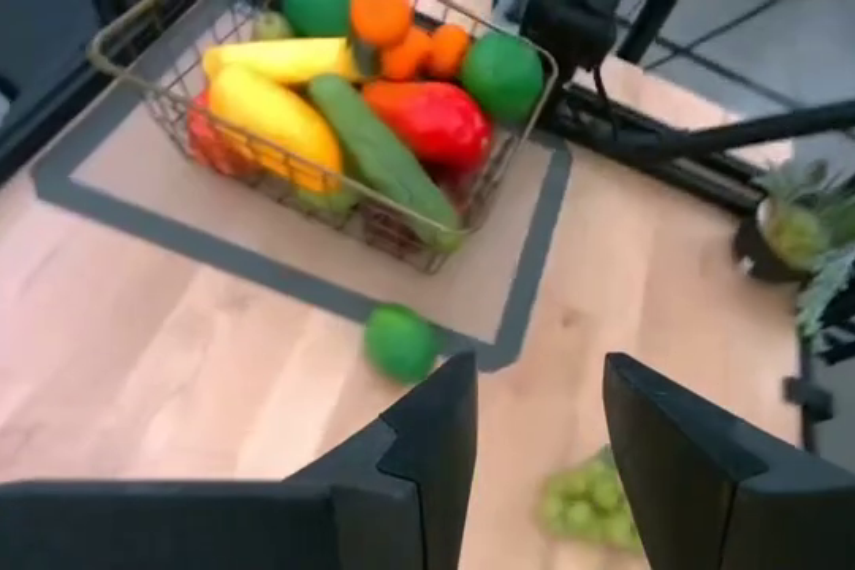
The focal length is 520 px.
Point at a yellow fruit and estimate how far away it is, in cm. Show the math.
Location: (254, 103)
Endpoints: (209, 89), (341, 165)
Apparent size = √((341 − 209)² + (165 − 89)²) = 152 px
Real size ≈ 10.9 cm
Depth = focal length × real size / apparent size = 520 × 10.9 / 152 = 37.3 cm
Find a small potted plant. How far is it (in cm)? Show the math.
Location: (819, 216)
Endpoints: (762, 203), (851, 266)
Apparent size = √((851 − 762)² + (266 − 203)²) = 109 px
Real size ≈ 11.4 cm
Depth = focal length × real size / apparent size = 520 × 11.4 / 109 = 54.4 cm
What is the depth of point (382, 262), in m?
0.453
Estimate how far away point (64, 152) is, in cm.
41.3
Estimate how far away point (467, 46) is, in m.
0.417
